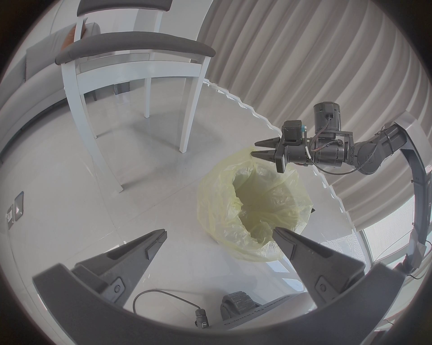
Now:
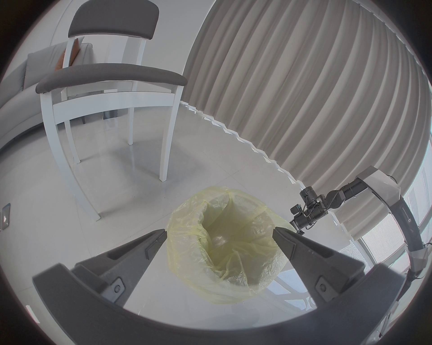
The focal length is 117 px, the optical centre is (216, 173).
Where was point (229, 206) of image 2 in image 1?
[252, 175]
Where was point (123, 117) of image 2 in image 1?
[137, 90]
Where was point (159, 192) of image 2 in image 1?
[179, 163]
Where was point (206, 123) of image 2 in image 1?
[220, 96]
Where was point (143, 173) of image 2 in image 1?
[162, 144]
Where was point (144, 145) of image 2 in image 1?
[160, 117]
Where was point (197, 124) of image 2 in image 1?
[212, 97]
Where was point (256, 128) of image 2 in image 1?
[273, 103]
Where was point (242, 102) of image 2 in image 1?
[259, 76]
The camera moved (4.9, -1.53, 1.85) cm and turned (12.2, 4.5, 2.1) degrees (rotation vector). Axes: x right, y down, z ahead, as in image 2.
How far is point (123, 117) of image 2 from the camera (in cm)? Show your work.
Same point in image 1: (137, 90)
Lens distortion: too large to triangulate
Estimated depth ≈ 84.1 cm
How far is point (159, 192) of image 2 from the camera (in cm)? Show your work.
Same point in image 1: (179, 163)
Lens distortion: small
With the camera's turn undone = (179, 163) rotated by (-12.2, -4.5, -2.1) degrees = (168, 190)
Parallax in x = 168 - 159 = 9 px, too small to triangulate
Estimated depth ≈ 49.8 cm
